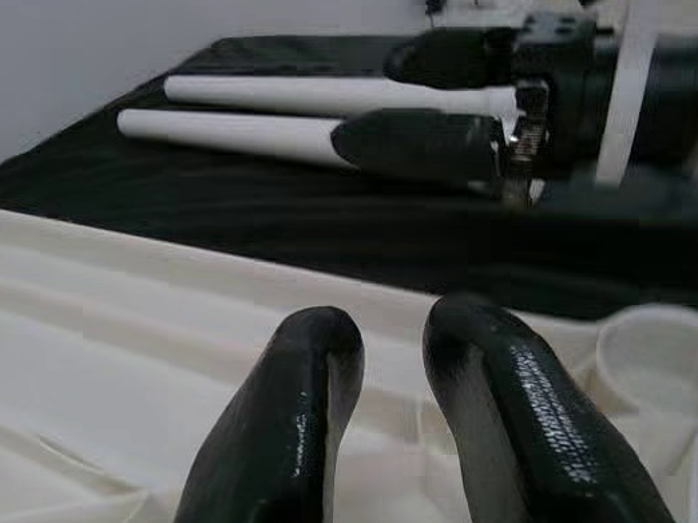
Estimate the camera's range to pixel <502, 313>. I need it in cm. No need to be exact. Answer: 8
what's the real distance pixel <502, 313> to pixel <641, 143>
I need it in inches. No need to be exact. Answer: 6
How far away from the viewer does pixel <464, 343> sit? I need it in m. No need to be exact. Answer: 0.08
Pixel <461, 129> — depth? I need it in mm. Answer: 206
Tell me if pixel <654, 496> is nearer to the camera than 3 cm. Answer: No.
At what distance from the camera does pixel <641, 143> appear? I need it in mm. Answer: 198
